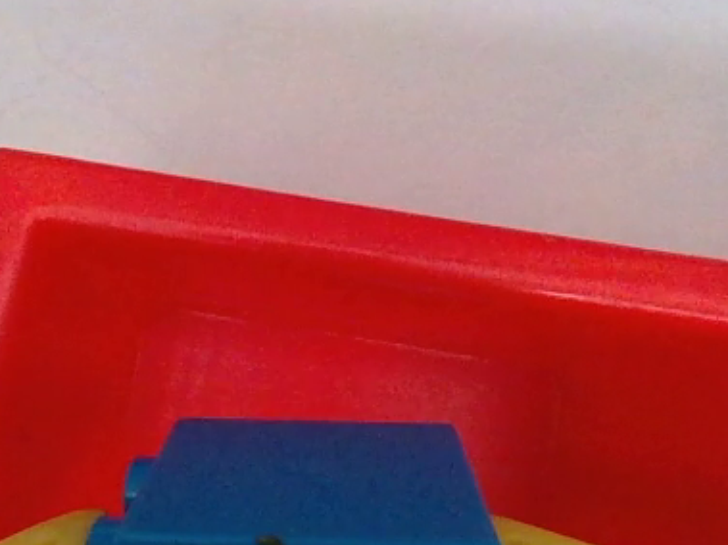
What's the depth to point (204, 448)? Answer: It's 9.0 cm away.
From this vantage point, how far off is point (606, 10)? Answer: Point (606, 10) sits about 19.7 cm away.
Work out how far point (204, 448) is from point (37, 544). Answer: Close to 2.2 cm.
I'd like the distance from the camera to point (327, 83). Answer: The depth is 18.6 cm.
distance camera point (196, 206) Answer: It's about 9.8 cm away.
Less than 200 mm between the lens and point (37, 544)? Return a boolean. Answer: True
